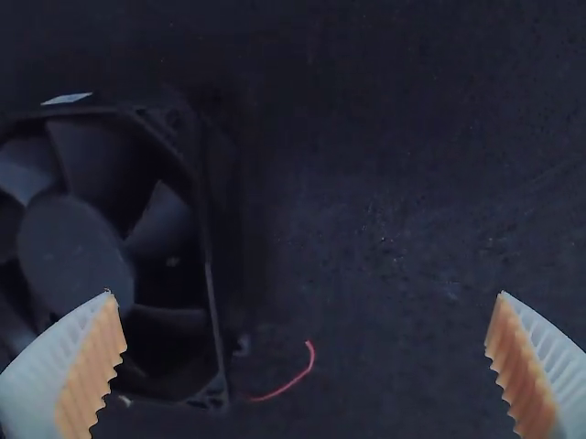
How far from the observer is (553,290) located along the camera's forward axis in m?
0.15

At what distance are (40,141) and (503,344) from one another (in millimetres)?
134

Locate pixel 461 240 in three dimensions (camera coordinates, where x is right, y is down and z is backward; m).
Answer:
(0.048, 0.003, -0.144)

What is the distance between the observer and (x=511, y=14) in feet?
0.38

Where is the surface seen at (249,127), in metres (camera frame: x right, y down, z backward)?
(-0.014, -0.029, -0.140)

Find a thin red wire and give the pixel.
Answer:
[293, 381]

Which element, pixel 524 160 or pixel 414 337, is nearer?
pixel 524 160

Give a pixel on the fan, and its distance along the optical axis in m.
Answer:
[111,248], 0.126 m

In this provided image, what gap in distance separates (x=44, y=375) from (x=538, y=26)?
0.504ft

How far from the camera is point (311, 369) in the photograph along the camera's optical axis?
0.17 m

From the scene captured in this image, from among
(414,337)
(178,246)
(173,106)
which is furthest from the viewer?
(414,337)

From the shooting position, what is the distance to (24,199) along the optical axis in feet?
0.42

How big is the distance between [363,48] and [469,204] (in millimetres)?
54

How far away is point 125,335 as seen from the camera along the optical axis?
0.14m

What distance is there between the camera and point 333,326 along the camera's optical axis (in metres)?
0.16

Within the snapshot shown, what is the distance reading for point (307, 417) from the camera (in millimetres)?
181

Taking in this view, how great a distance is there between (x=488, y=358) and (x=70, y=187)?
0.473 feet

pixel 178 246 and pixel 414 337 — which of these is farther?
pixel 414 337

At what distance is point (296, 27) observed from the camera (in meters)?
0.13
